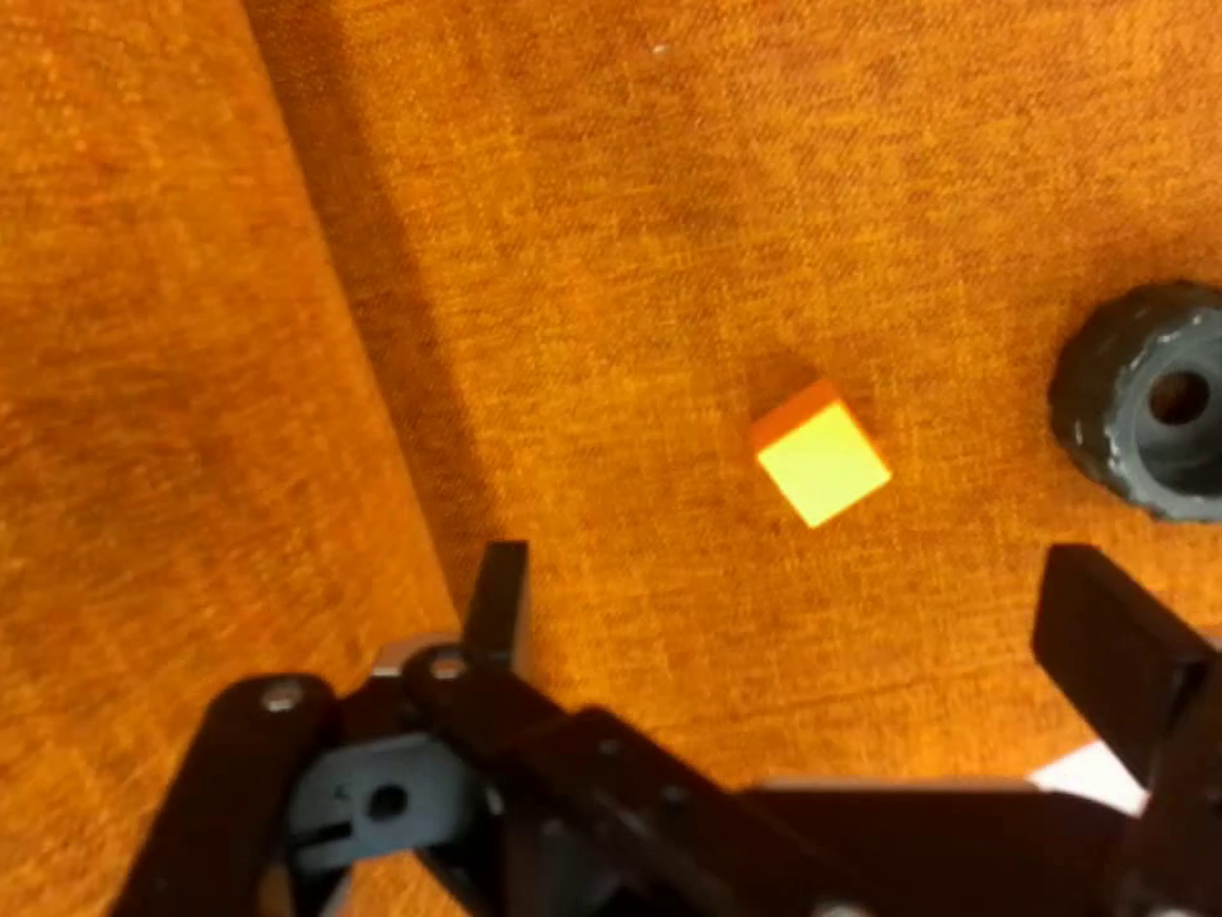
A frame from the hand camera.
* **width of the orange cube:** 2.6 centimeters.
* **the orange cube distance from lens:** 23.5 centimeters.
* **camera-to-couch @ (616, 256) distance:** 24.8 centimeters.
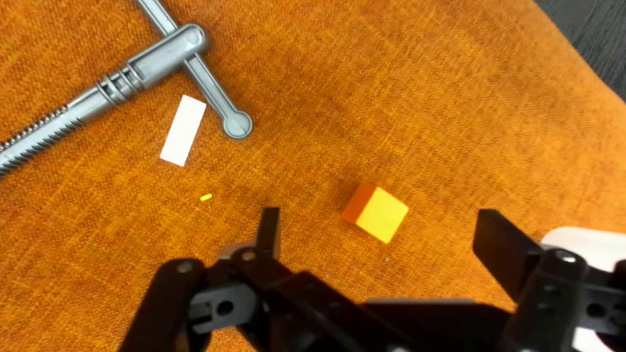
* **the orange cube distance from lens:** 20.4 centimeters.
